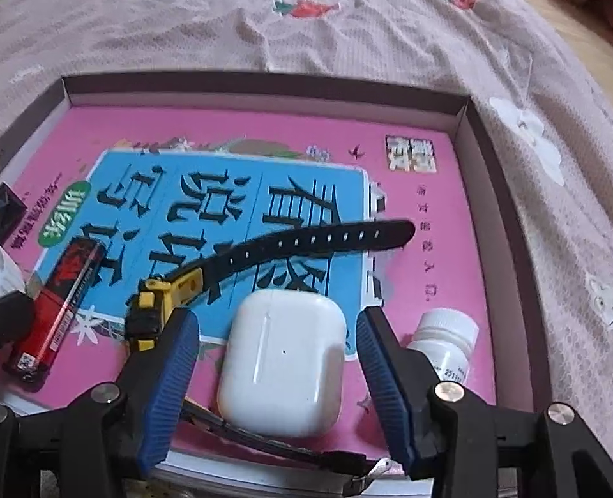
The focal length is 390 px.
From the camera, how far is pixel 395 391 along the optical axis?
0.080 m

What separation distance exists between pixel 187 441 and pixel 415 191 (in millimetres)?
171

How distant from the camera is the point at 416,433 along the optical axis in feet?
0.226

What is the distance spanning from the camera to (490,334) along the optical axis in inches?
6.42

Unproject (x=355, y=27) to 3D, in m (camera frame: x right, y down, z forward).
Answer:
(0.054, -0.224, 0.351)

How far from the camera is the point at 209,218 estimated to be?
0.198m

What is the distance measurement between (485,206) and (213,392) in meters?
0.164

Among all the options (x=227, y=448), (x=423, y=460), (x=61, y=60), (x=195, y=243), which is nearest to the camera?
(x=423, y=460)

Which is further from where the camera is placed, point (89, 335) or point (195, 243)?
point (195, 243)

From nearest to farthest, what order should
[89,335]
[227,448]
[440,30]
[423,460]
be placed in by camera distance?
[423,460] → [227,448] → [89,335] → [440,30]

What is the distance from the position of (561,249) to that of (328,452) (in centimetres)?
17.1

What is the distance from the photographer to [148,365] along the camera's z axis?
0.288ft

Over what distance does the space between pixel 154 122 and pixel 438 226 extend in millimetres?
196

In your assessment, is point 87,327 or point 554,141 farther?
point 554,141

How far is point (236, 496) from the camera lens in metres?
0.099

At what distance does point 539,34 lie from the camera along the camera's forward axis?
0.340 meters

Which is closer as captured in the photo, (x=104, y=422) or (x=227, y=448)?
(x=104, y=422)

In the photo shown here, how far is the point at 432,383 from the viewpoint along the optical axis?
8.2 centimetres

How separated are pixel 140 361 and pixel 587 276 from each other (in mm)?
220

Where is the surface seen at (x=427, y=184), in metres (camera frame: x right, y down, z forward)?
(0.071, -0.037, 0.219)

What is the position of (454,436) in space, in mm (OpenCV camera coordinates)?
(28, 36, 64)

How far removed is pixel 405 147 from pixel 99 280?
0.194 meters

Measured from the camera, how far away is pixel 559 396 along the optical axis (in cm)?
14.5
